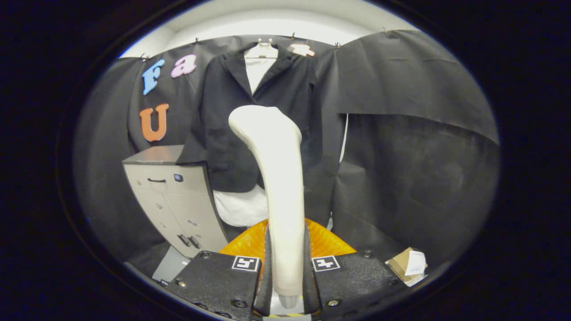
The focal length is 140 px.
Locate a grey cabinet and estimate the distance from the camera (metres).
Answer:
(176, 200), 0.466 metres

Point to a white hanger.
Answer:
[261,51]

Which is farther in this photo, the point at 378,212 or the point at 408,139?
the point at 378,212

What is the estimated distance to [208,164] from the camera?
43.3cm

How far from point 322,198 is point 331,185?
147mm

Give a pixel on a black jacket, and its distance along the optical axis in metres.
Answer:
(229, 95), 0.394 metres

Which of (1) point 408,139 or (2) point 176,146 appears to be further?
(2) point 176,146

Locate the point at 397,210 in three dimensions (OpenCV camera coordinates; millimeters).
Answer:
(598, 306, 584)

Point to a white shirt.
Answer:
[258, 71]

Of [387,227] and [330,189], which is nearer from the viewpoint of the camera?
[387,227]

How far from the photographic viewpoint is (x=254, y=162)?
47.2 centimetres

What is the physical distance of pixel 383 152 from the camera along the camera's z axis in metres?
0.680

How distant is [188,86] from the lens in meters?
0.655

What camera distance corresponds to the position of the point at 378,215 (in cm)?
71.0

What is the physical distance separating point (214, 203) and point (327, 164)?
83.8 cm

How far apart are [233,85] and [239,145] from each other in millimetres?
236

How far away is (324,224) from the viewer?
1240 mm

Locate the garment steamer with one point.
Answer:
(279, 178)

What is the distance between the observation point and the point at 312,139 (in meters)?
0.549

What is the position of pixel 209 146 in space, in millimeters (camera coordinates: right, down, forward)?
(-267, -60, 424)

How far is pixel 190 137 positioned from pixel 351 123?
0.958 meters

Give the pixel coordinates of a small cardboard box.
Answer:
[408,265]

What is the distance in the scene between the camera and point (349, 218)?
976mm
